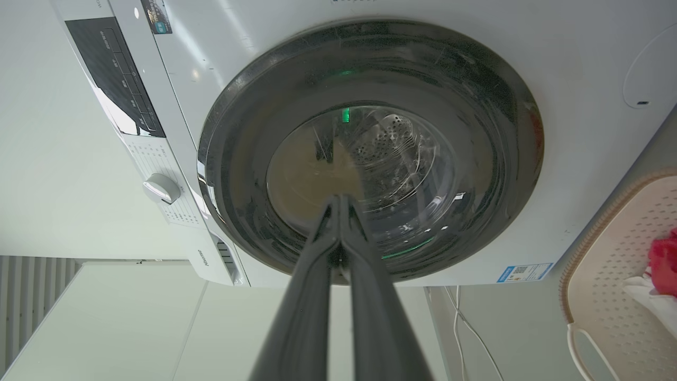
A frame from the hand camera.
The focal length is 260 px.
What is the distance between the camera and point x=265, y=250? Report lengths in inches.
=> 18.8
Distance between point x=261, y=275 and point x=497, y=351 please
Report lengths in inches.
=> 32.8
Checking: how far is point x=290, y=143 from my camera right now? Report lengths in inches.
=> 15.3
